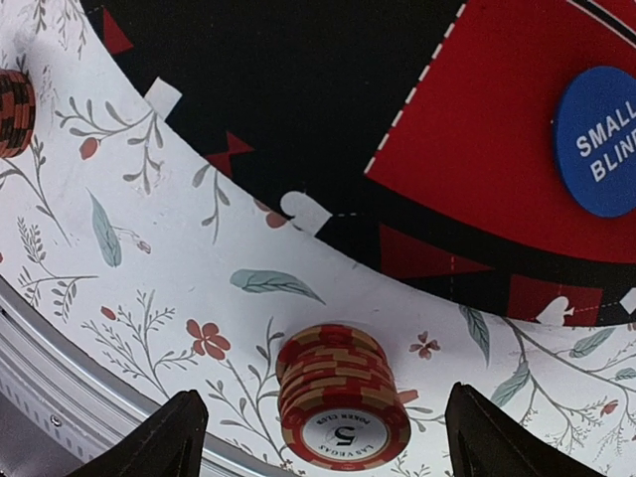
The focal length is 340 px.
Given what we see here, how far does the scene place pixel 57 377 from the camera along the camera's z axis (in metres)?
0.15

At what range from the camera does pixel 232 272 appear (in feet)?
0.36

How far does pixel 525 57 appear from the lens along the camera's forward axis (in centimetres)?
7.6

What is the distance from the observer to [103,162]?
0.340 ft

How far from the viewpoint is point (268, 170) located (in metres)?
0.10

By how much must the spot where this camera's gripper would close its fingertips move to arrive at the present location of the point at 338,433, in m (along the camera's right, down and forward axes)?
(0.004, 0.007, -0.004)

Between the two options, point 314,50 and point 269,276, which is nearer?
point 314,50

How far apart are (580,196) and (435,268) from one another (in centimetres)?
5.3

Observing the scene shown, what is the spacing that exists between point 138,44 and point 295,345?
11.3 cm

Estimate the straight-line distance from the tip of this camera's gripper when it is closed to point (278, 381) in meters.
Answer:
0.03

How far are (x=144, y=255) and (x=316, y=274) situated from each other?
6.3cm

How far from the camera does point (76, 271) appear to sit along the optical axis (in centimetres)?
12.1

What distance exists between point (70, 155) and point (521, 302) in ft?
0.57

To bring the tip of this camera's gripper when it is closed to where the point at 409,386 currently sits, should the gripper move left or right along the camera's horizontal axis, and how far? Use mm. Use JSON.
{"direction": "right", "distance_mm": 33}

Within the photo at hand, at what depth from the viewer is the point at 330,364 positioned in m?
0.10

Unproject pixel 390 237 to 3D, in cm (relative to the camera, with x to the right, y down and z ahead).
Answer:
(2.0, 0.0, 9.8)

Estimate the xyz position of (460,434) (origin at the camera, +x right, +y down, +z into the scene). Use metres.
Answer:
(0.041, 0.058, 0.082)

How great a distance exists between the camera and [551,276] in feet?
0.31

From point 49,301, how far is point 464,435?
18.5 centimetres

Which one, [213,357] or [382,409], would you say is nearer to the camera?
[382,409]

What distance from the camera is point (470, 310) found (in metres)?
0.10

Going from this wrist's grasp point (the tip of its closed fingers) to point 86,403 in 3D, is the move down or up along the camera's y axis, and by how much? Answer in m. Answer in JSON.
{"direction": "down", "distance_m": 0.046}

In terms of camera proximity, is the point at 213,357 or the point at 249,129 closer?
the point at 249,129

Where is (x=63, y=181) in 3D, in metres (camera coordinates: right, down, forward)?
(-0.103, -0.022, 0.108)
